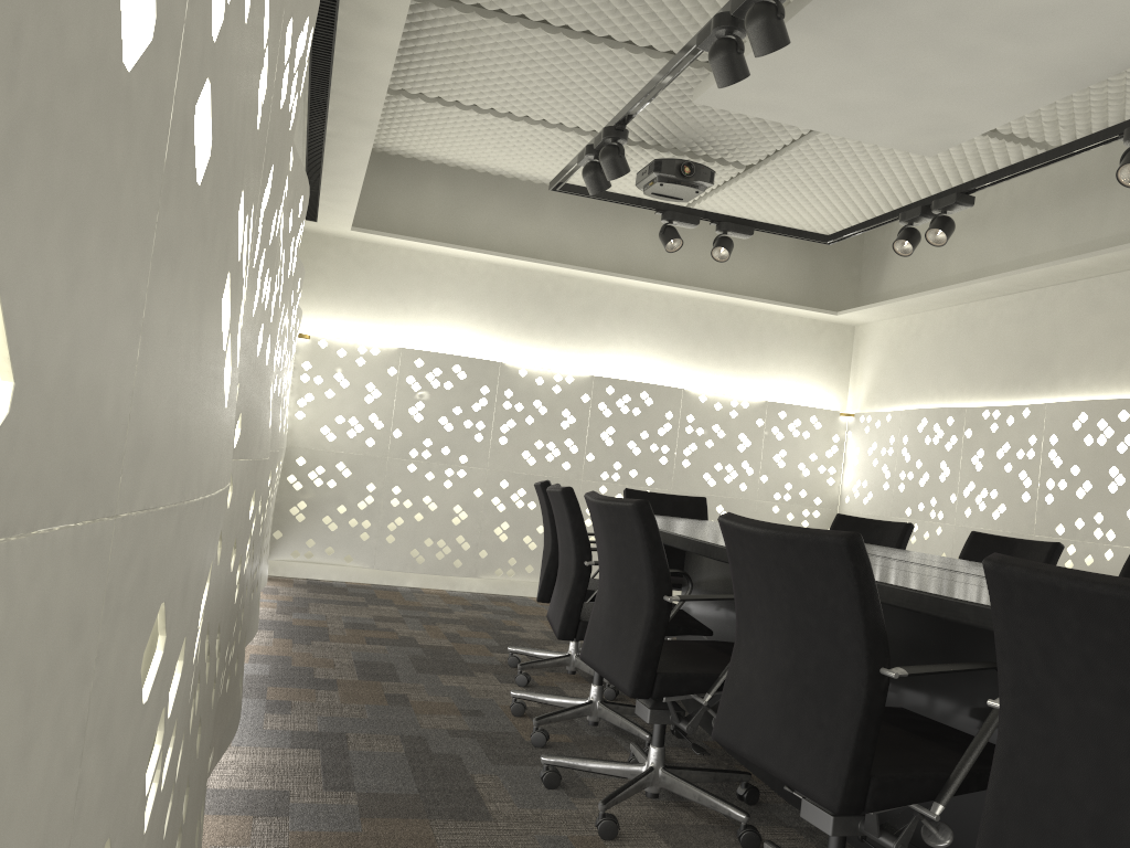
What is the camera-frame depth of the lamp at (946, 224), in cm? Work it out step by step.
Opposite edges: (964, 192), (928, 243)
Physical span across the view ≈ 25.0 cm
Apparent span = √((964 − 928)² + (243 − 192)²) = 62 px
Focal length ≈ 980 px
Distance = focal length × physical span ÷ apparent span = 980 × 25.0 ÷ 62 = 395.2 cm
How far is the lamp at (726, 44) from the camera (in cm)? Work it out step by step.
Opposite edges: (721, 9), (730, 85)
Physical span across the view ≈ 20.9 cm
Apparent span = √((730 − 721)² + (85 − 9)²) = 77 px
Distance = focal length × physical span ÷ apparent span = 980 × 20.9 ÷ 77 = 266.0 cm
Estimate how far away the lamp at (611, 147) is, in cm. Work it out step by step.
Opposite edges: (612, 125), (615, 180)
Physical span across the view ≈ 20.4 cm
Apparent span = √((615 − 612)² + (180 − 125)²) = 55 px
Distance = focal length × physical span ÷ apparent span = 980 × 20.4 ÷ 55 = 363.5 cm
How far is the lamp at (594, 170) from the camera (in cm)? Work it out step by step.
Opposite edges: (584, 147), (603, 192)
Physical span across the view ≈ 19.3 cm
Apparent span = √((603 − 584)² + (192 − 147)²) = 49 px
Distance = focal length × physical span ÷ apparent span = 980 × 19.3 ÷ 49 = 386.0 cm
